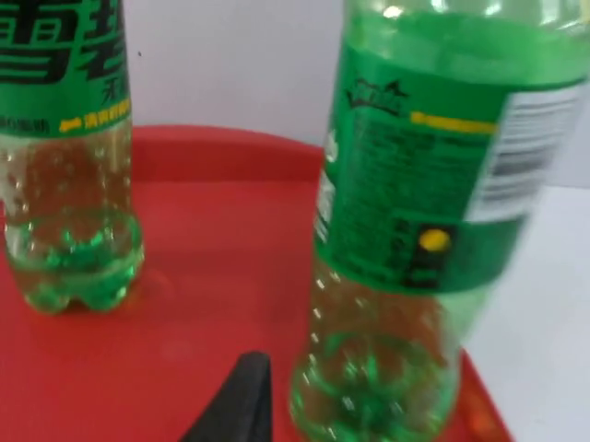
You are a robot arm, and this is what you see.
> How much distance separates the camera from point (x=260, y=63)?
37.0 centimeters
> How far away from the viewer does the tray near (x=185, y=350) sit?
25.8 centimeters
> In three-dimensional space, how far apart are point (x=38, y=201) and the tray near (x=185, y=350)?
9.0 centimeters
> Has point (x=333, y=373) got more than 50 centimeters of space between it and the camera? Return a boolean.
false
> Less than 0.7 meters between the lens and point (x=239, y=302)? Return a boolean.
true
